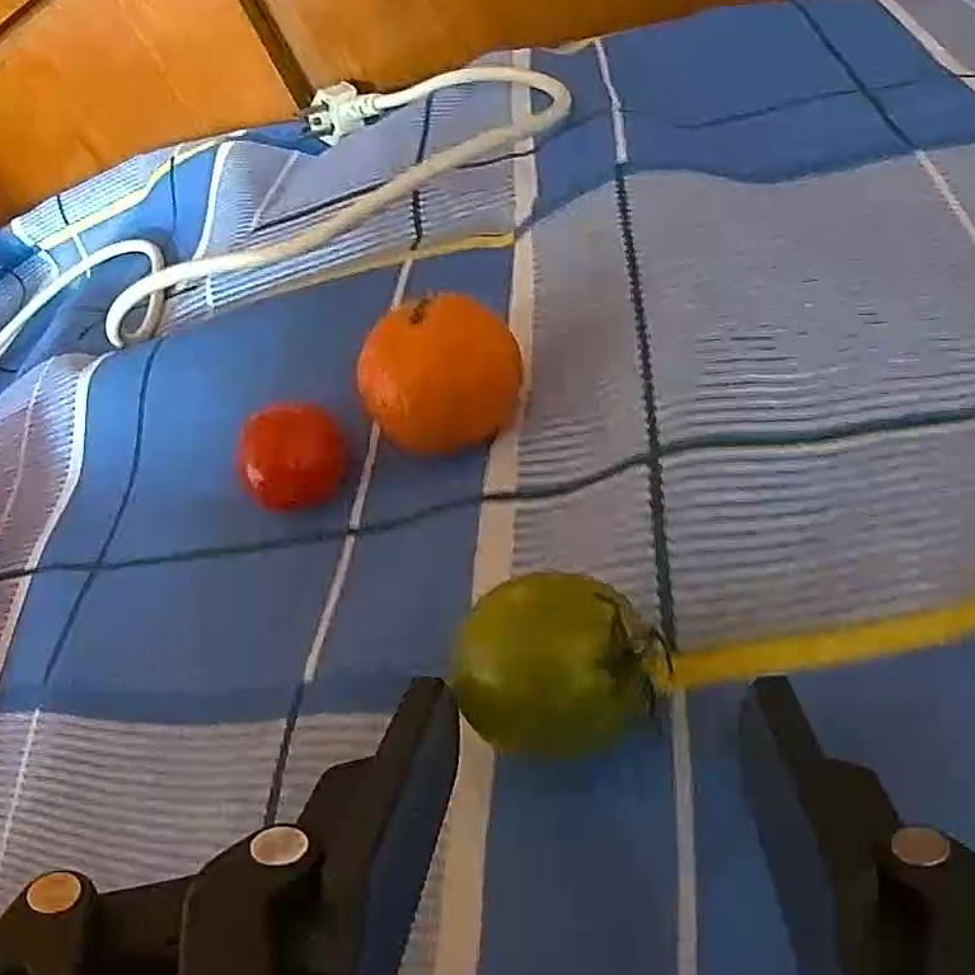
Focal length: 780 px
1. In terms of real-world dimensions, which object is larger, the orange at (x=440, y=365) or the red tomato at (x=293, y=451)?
orange
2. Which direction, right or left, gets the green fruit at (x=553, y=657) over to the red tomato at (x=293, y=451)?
left
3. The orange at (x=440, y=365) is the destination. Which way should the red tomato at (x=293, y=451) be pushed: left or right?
right
